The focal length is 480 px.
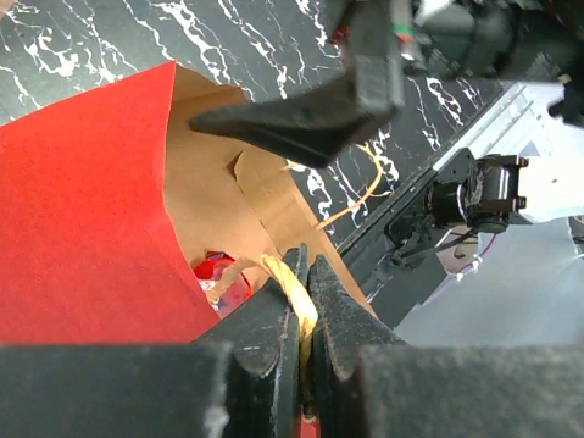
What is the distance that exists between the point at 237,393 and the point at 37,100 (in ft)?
1.510

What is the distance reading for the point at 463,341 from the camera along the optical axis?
25.82 inches

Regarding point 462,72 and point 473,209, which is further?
point 473,209

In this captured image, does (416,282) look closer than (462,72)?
No

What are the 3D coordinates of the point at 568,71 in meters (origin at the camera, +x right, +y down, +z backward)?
(0.144, -0.077, -0.238)

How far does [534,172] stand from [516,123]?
0.293 metres

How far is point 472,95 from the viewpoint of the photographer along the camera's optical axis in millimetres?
707

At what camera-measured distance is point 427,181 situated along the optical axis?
640 mm

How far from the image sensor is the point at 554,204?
0.478 metres

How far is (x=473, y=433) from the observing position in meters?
0.029

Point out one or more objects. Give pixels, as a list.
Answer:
- shiny red bag (215, 267)

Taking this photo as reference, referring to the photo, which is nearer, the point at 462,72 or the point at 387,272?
the point at 462,72

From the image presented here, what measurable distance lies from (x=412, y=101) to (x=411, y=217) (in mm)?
163

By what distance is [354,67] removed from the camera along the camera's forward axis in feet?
0.597

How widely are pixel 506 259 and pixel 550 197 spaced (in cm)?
25.3

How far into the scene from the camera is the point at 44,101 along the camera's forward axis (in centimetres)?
43.0

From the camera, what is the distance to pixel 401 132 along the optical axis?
0.631m

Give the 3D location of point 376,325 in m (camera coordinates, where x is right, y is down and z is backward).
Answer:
(0.015, 0.019, -0.087)
